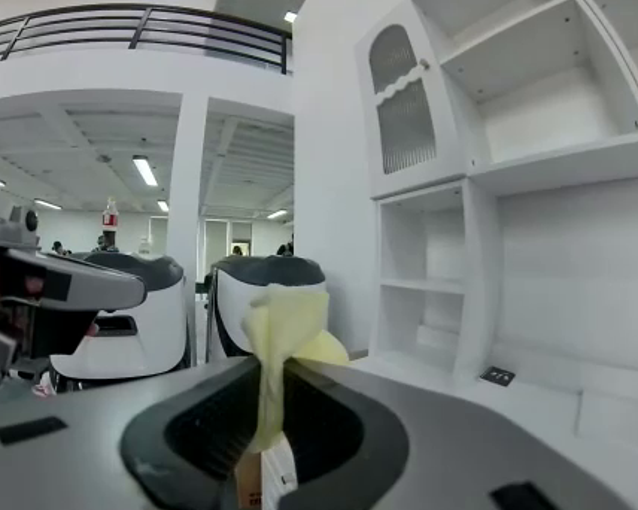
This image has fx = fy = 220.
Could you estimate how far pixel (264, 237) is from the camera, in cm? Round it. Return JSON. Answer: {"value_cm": 415}
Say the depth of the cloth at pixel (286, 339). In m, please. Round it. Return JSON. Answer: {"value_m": 0.10}
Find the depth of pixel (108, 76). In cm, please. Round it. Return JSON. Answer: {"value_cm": 98}
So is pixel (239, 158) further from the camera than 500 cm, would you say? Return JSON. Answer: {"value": false}
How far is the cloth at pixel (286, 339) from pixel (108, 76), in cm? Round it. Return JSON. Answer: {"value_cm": 229}
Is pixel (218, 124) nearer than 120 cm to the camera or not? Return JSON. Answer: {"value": false}
